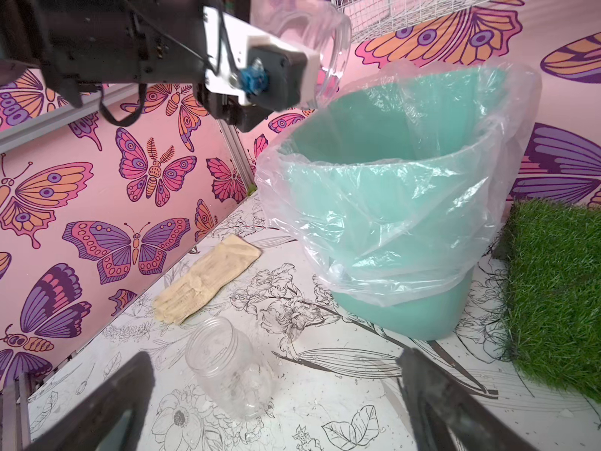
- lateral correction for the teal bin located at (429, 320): 18.0 cm to the right
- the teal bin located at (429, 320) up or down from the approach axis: down
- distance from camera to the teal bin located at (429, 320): 30.0 cm
